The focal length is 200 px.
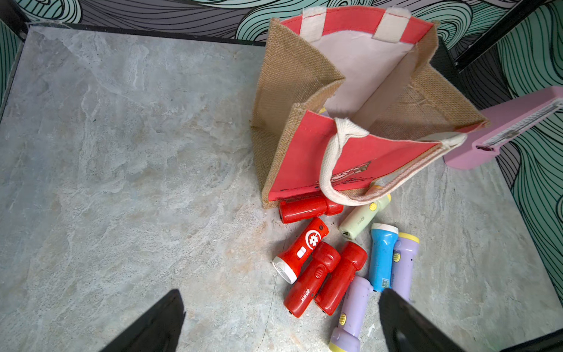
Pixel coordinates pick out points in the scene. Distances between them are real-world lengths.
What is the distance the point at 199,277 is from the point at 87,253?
17.7 centimetres

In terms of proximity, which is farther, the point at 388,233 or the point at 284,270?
the point at 388,233

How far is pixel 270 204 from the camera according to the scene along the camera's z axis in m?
0.394

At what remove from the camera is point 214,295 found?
33.0 cm

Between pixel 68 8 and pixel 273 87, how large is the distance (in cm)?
49.7

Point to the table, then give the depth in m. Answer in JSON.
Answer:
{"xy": [120, 152], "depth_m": 0.371}

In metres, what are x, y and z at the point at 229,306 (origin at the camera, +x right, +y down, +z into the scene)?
(-0.085, 0.203, 0.329)

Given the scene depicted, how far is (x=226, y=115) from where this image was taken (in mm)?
441

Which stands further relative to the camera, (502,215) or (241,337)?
(502,215)

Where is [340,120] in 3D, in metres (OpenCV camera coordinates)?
(0.057, -0.049, 0.195)

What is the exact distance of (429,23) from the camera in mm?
285

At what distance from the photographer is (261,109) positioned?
1.190 feet

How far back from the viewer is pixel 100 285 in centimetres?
30.4

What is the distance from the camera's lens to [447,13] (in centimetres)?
56.5

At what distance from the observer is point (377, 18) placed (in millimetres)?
280

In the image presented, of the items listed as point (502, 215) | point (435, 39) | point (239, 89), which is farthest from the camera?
point (502, 215)

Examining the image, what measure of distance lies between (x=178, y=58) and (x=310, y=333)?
590 mm

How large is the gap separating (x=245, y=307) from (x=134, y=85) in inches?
18.10
